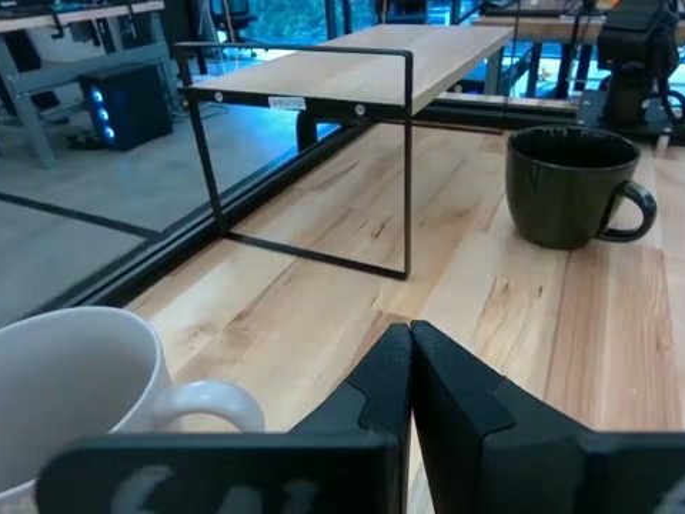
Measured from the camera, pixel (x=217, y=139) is 3435 mm away.
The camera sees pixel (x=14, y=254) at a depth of 2240 mm.
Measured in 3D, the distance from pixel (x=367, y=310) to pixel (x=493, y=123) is 490 mm.
